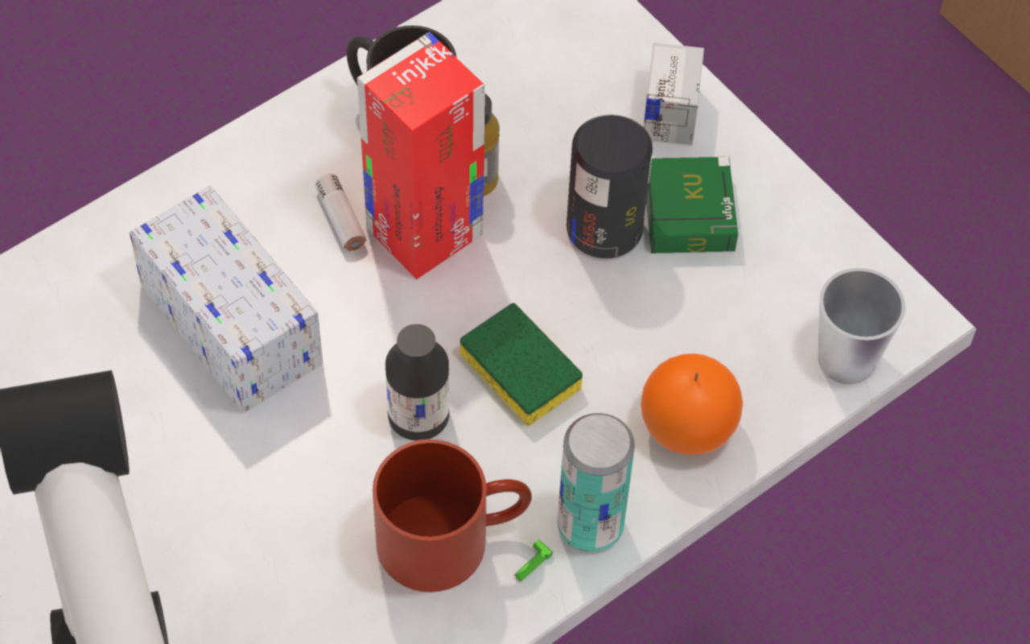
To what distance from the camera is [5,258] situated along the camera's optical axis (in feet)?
6.207

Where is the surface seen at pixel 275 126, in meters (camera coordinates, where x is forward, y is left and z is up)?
(1.972, 0.211, 0.172)

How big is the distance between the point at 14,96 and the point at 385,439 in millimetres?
1517

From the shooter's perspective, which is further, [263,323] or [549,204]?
[549,204]

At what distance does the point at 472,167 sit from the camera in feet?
5.967

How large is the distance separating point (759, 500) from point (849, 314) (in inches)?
39.53

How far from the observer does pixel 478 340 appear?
1.829 m

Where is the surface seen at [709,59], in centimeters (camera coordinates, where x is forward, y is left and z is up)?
(319.8, -27.8, 37.6)

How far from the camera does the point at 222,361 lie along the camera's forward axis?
1782 millimetres

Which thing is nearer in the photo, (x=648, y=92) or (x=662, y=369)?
(x=662, y=369)

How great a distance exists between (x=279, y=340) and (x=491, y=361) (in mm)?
175

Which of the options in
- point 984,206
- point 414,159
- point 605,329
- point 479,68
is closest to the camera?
point 414,159

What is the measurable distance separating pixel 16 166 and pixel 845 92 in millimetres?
1162

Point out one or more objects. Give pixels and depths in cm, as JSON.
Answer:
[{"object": "can", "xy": [595, 481], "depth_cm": 165.3}, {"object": "box", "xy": [673, 92], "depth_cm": 192.8}]

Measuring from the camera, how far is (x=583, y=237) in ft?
6.179

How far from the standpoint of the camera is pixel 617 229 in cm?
186.4

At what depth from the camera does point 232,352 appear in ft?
5.752

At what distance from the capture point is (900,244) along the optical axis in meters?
3.033
